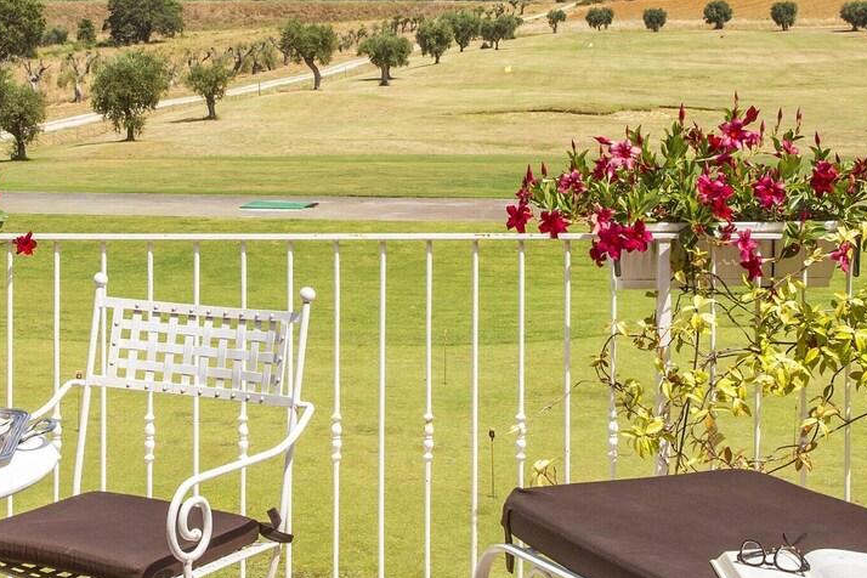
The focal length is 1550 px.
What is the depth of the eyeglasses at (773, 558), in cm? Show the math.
Endpoints: (735, 549), (808, 559)
Physical size ≈ 12.6 cm
Size in the image = √((808 - 735)² + (559 - 549)²) = 74 px
Depth = focal length × physical size / size in the image = 1550 × 12.6 / 74 = 263.9 cm
